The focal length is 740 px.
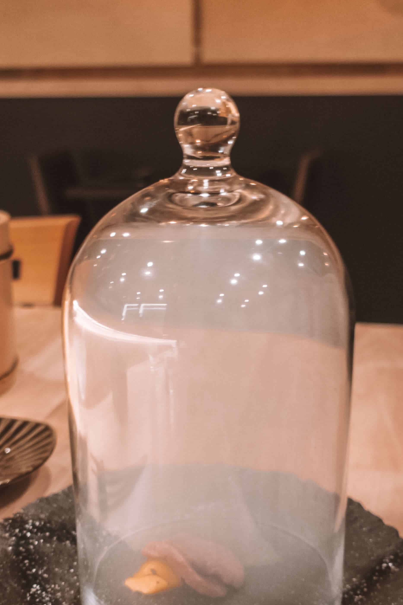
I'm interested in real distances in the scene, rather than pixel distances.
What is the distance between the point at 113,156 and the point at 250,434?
8.30 feet

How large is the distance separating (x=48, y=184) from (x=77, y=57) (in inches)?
30.2

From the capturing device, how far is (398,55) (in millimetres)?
2621

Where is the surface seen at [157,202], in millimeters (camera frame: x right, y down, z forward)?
(-26, -58, 437)

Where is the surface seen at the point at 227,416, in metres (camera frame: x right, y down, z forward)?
(0.02, 0.07, 0.48)

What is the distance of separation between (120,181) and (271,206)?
94.3 inches

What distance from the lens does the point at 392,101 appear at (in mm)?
2665

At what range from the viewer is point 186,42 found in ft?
9.02

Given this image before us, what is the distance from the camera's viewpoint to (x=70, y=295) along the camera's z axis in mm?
465

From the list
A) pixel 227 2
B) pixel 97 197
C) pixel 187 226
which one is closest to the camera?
pixel 187 226

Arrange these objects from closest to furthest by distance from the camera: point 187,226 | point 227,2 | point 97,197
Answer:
1. point 187,226
2. point 97,197
3. point 227,2

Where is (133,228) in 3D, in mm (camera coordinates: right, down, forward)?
(-41, -44, 441)

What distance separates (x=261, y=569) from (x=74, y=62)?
2.70 m

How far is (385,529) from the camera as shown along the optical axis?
51cm

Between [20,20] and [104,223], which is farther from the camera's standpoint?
[20,20]

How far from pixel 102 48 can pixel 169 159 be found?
48cm

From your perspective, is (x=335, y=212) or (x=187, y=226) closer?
(x=187, y=226)

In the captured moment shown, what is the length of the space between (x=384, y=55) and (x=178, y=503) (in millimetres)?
2448

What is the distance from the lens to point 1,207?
3143 mm

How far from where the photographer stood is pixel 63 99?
291 cm

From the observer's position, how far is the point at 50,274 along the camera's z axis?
4.77 ft

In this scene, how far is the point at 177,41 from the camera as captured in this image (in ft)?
9.04
